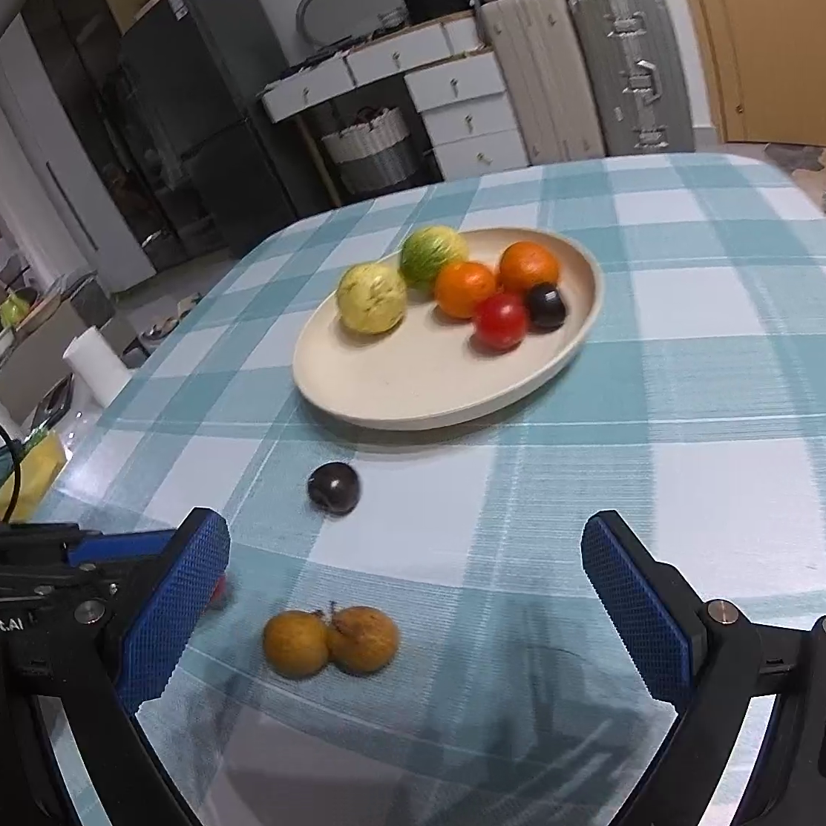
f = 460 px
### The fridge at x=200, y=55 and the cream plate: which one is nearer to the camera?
The cream plate.

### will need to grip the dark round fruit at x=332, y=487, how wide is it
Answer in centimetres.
2.6 centimeters.

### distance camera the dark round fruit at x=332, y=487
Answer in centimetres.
21.4 centimeters.

